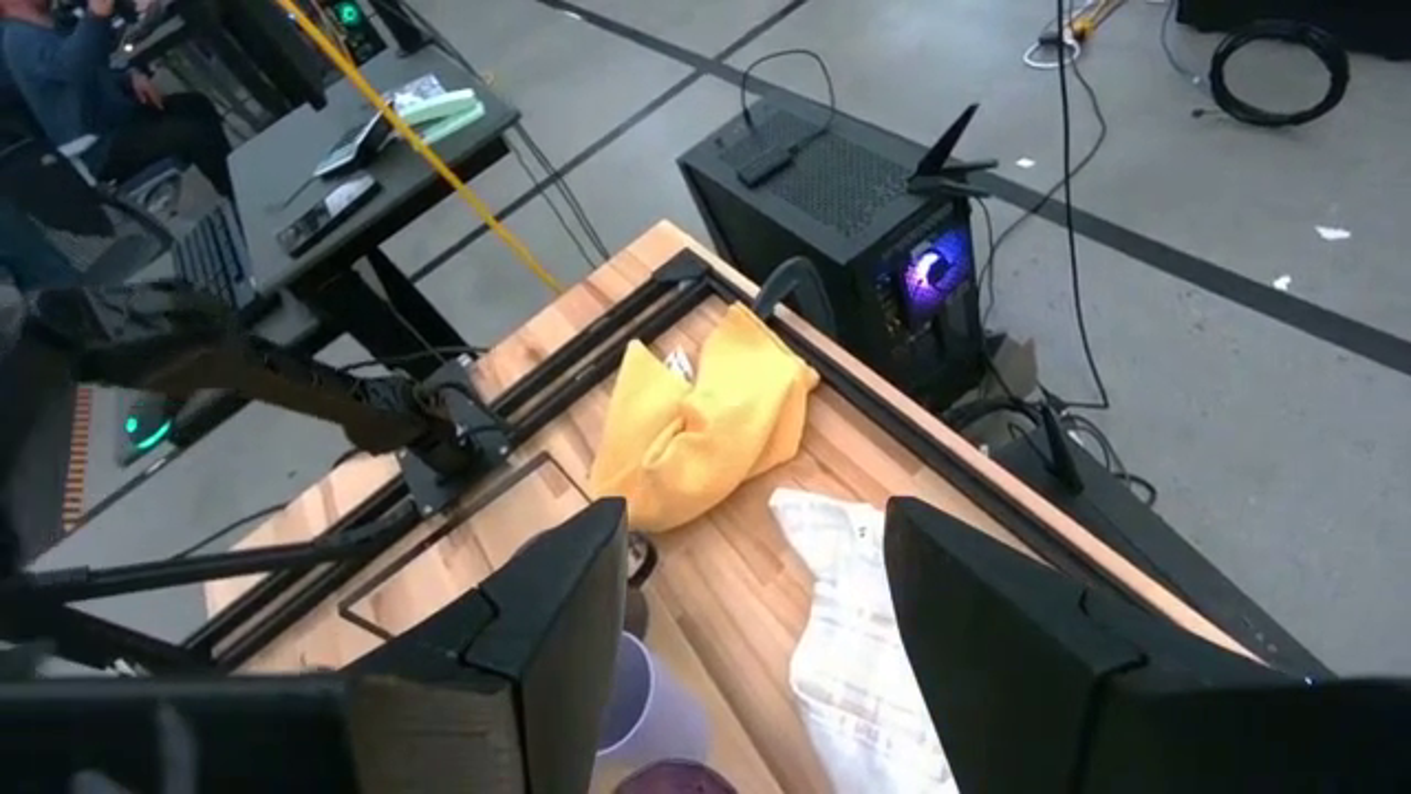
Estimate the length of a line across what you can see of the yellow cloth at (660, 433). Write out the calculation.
Real size ≈ 24.6 cm
Edge pixels: (590, 478), (791, 351)
Apparent size = √((791 − 590)² + (478 − 351)²) = 238 px
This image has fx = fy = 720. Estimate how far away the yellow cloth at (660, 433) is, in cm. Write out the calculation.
Depth = focal length × real size ÷ apparent size = 720 × 24.6 ÷ 238 = 74.4 cm
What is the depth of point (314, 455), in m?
2.495
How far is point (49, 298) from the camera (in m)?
0.417
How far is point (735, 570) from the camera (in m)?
0.653
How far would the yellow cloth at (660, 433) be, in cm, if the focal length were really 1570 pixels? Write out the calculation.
Depth = focal length × real size ÷ apparent size = 1570 × 24.6 ÷ 238 = 162.3 cm
